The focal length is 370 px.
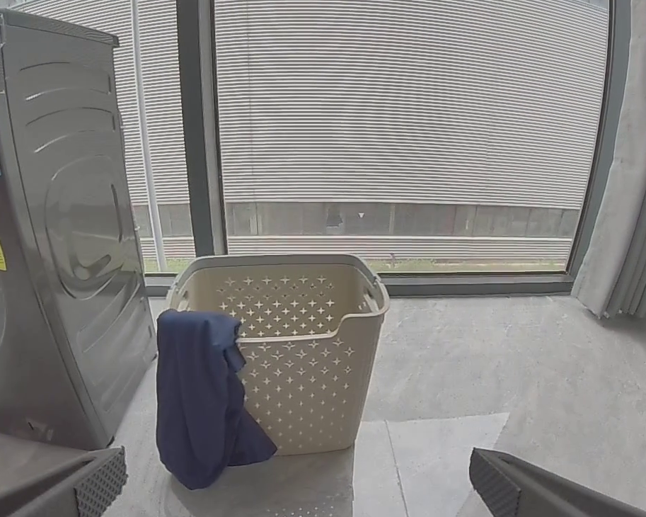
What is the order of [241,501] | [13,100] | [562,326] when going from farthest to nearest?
[562,326] > [241,501] > [13,100]

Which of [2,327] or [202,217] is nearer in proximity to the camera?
[2,327]

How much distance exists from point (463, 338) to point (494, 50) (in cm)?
94.7

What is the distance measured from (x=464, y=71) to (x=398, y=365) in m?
0.96

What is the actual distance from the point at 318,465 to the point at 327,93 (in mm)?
1038

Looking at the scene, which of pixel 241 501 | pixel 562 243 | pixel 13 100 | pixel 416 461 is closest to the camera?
pixel 13 100

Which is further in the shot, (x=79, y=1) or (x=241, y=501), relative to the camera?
(x=79, y=1)

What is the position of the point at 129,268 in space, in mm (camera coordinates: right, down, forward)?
(-450, 22, 786)

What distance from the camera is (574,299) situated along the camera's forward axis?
1.34m

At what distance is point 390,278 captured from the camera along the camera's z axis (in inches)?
53.49

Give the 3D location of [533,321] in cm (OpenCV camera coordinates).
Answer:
(73.6, 21.4, 118.3)

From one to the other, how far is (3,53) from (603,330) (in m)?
1.72

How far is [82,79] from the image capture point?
1.817 feet

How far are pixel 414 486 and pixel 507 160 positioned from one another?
1112 mm

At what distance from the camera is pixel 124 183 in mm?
754

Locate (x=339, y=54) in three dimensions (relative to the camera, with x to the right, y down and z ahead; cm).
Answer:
(6.2, -63.6, 106.9)

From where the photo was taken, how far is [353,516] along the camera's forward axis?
1.892 feet

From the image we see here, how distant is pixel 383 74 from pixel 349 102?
0.464 feet

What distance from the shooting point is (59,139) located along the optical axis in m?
0.51

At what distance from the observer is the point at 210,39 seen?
0.97 m

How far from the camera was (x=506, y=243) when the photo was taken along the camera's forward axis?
1379mm

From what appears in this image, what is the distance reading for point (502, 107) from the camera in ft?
3.83

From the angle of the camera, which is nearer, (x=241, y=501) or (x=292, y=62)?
(x=241, y=501)
